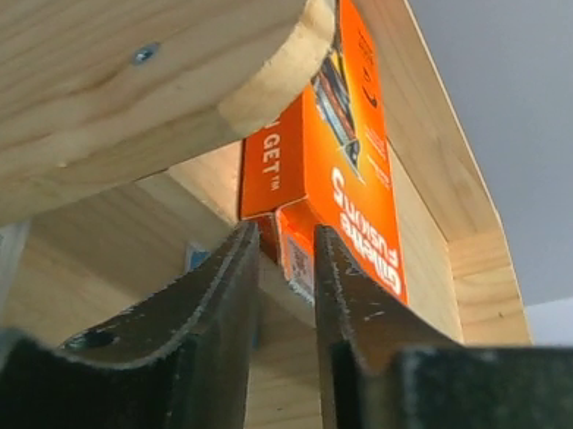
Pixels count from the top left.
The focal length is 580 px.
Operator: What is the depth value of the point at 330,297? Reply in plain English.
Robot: Relative to the camera, the point at 330,297 sits at a depth of 9.8 centimetres.
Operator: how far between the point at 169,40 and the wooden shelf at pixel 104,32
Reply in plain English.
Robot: A string stretched from the point at 169,40 to the wooden shelf at pixel 104,32 would measure 3.9 centimetres.
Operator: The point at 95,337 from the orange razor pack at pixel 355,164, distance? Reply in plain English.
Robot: The point at 95,337 and the orange razor pack at pixel 355,164 sit about 17.4 centimetres from each other.
